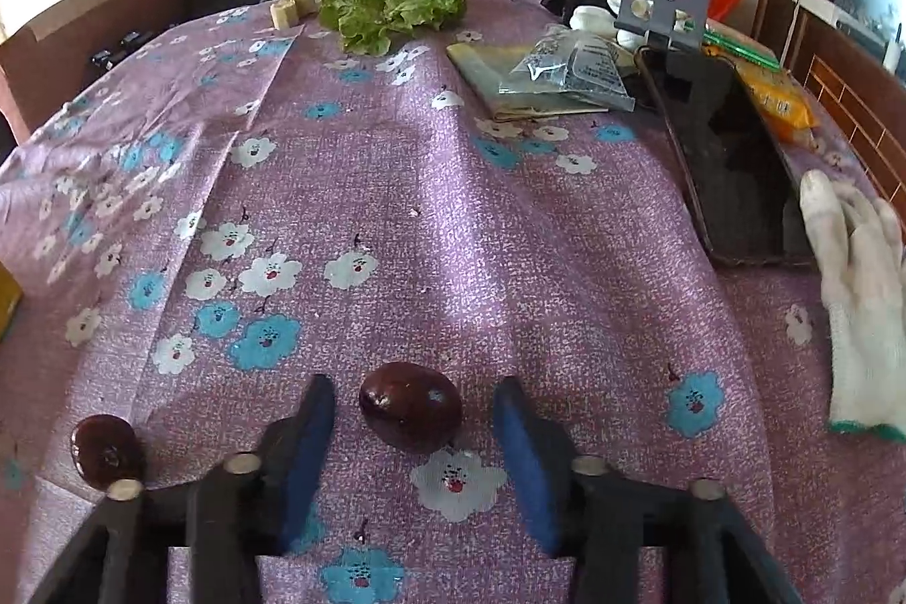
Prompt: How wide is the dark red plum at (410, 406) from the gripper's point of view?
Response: 30 millimetres

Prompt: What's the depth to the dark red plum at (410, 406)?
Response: 105 millimetres

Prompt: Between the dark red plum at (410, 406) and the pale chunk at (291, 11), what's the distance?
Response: 436 millimetres

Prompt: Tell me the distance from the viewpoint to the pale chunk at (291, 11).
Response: 365 millimetres

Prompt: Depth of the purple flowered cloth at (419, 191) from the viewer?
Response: 184 millimetres

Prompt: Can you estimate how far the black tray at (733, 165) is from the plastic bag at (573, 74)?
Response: 101 millimetres

